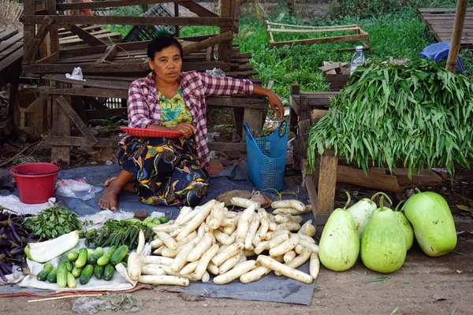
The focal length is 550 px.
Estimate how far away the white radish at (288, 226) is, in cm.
392.8
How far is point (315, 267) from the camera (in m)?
3.455
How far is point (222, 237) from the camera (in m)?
3.672
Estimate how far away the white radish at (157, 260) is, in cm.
345.9
